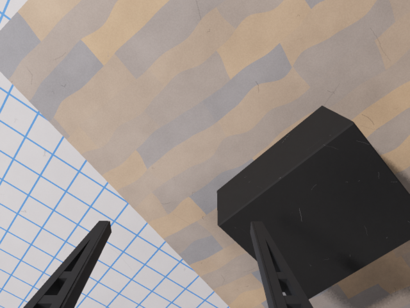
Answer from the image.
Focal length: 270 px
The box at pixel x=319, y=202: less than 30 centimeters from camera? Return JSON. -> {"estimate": true}
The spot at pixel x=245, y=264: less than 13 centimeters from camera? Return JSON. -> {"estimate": false}
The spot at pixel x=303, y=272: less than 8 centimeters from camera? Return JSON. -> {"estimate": false}
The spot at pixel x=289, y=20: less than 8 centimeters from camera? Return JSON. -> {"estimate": false}
